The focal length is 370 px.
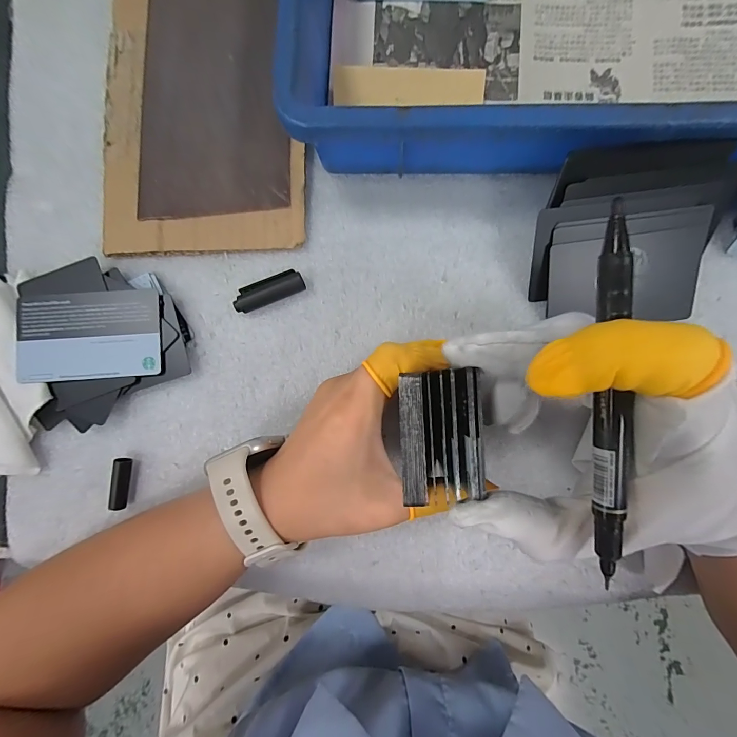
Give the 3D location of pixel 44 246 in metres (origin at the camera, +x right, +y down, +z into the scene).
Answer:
(-0.209, -0.079, 0.239)

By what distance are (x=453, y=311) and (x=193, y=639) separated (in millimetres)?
406

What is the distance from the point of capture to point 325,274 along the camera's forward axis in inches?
9.38

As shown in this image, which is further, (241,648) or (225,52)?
(241,648)

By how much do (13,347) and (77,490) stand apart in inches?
3.74

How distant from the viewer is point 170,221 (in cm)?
23.5

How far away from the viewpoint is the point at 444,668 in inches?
12.33

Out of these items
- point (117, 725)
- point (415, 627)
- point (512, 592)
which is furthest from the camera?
point (117, 725)

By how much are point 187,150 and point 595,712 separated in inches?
53.33

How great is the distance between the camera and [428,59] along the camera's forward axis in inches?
9.34

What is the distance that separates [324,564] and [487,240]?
22.6cm

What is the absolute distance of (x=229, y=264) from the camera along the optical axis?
240mm

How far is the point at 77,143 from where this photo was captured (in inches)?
9.62

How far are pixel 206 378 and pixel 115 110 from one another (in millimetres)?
182

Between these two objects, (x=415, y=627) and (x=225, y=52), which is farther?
(x=415, y=627)

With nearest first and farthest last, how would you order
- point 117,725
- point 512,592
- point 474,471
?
point 474,471 < point 512,592 < point 117,725

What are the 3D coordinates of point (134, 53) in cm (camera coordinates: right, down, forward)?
(-15.2, -20.5, 24.1)

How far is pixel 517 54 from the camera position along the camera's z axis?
0.776 ft

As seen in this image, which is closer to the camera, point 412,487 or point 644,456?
point 644,456

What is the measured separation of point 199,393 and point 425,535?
16.6 cm

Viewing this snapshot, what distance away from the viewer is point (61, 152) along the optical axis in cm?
24.4

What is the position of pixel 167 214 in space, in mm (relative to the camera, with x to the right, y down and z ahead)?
(-127, -98, 234)

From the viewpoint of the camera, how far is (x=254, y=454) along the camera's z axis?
189 millimetres
